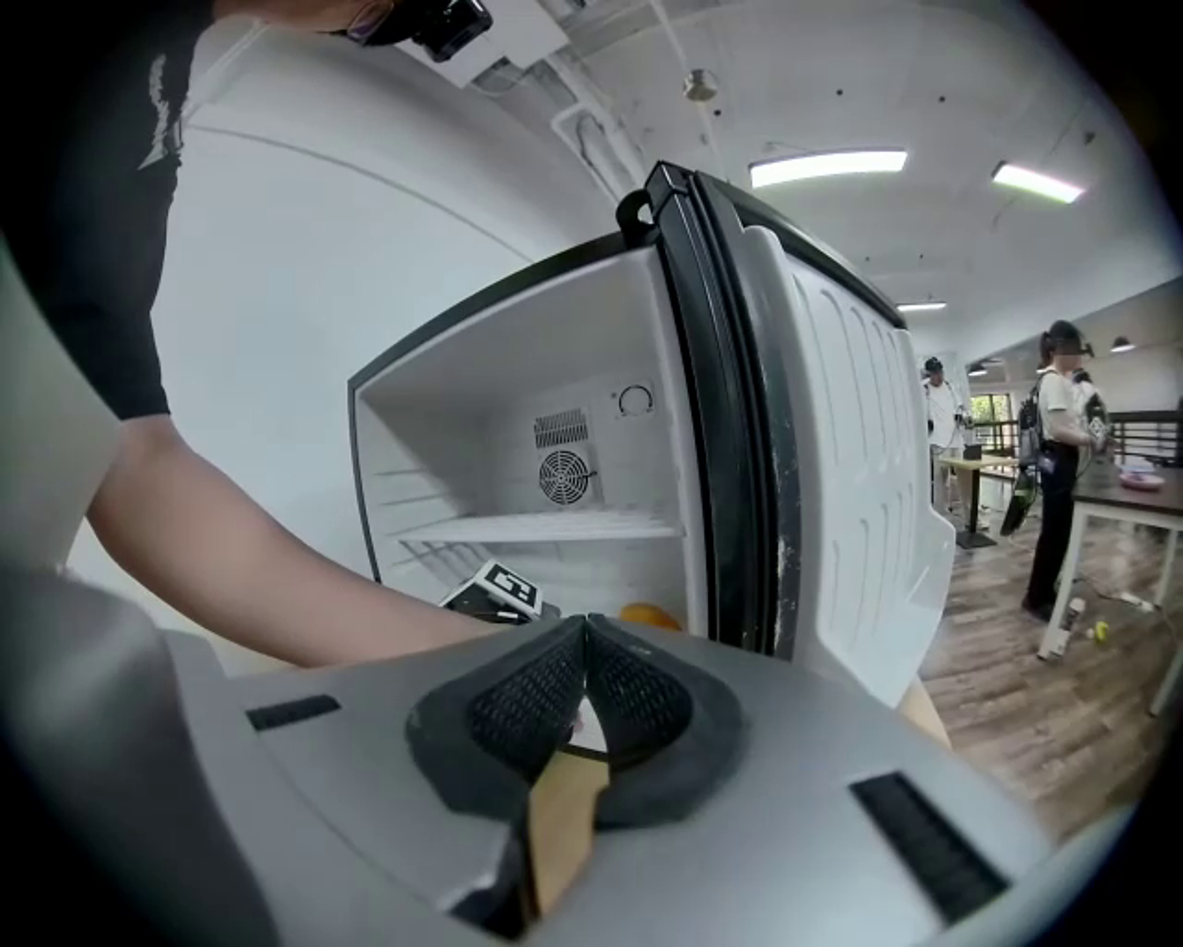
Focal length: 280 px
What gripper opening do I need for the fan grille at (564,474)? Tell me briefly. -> Looks like 7.7cm.
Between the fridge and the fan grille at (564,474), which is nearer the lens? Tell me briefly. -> It looks like the fridge is nearer.
